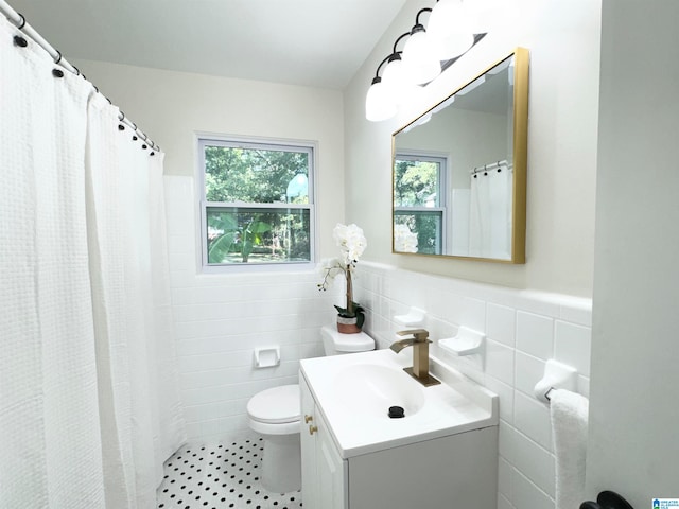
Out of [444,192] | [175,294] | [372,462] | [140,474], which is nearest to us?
[372,462]

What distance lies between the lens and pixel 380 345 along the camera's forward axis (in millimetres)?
1672

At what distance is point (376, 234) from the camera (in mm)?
1741

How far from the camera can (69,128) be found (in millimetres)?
935

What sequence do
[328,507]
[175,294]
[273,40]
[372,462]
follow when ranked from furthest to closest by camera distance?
[175,294] → [273,40] → [328,507] → [372,462]

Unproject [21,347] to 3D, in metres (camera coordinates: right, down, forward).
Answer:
(-0.77, 0.23, 0.73)

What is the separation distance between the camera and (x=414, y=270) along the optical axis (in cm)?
137

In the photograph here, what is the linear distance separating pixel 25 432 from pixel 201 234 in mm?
1456

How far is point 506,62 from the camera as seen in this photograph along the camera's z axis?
0.85m

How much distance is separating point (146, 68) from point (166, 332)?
1635mm

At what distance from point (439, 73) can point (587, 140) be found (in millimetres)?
629

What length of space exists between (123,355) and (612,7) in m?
1.59

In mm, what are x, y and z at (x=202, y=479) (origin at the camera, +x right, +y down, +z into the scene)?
(-783, 1285, 1720)

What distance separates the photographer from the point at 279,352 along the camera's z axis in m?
2.13

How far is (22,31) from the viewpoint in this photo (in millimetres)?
773

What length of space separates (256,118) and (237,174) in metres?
0.41

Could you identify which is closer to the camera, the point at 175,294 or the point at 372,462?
the point at 372,462

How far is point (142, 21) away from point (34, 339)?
1.57 m

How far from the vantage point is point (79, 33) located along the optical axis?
1561mm

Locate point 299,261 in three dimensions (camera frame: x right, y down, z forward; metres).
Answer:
(-0.30, 0.05, 2.28)

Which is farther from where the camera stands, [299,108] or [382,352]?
[299,108]

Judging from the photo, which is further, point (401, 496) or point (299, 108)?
point (299, 108)

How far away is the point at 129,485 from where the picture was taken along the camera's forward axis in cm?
120
